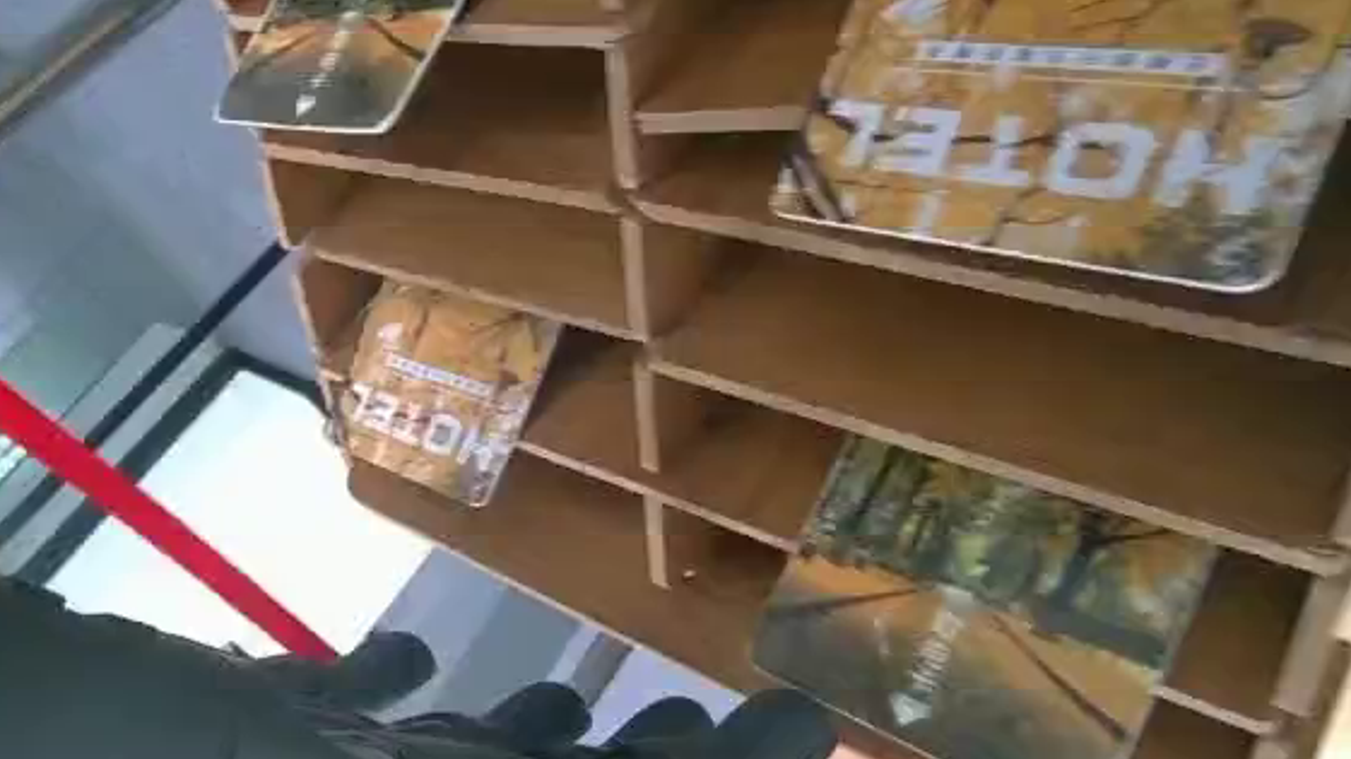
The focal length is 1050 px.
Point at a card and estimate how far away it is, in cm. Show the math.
Pixel: (981, 608)
Edge pixels: (804, 535), (1153, 691)
Apparent size = sqrt((1153 - 804)^2 + (691 - 535)^2) = 382 px
Actual size: about 5.1 cm
Distance = focal length * actual size / apparent size = 1050 * 5.1 / 382 = 14.0 cm
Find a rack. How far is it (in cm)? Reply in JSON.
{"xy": [1222, 415], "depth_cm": 12.6}
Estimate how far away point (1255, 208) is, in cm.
9.3
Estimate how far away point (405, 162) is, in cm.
18.2
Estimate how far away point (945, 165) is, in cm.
11.1
